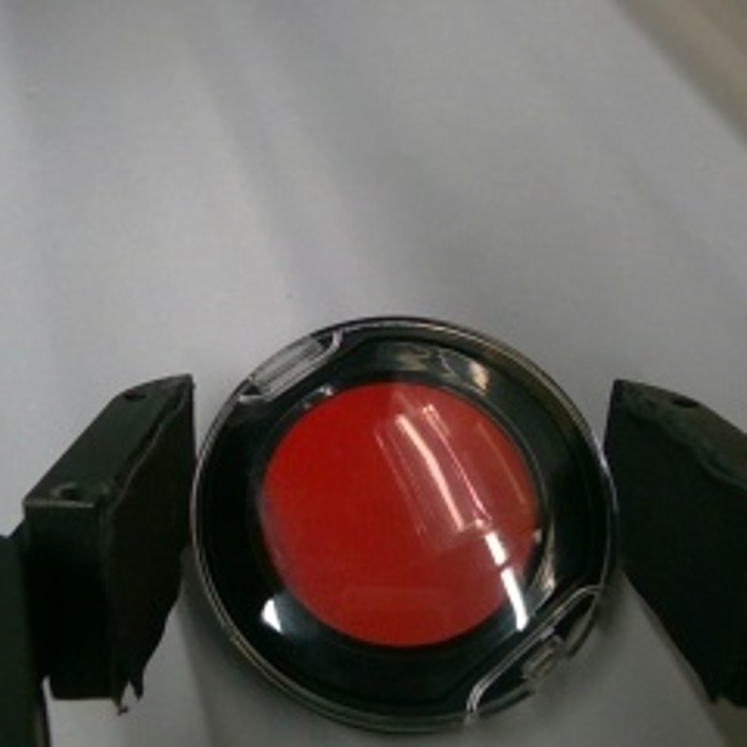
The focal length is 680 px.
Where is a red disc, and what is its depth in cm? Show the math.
Position in the image: (399, 502)
Opposite edges: (399, 384), (399, 645)
Span in the image = 645 - 384 = 261 px
Physical span ≈ 3.9 cm
Distance from the camera = focal length · physical span / span in the image = 680 · 3.9 / 261 = 10.2 cm
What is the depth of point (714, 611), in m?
0.07
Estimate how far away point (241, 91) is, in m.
0.15
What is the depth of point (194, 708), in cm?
9.4
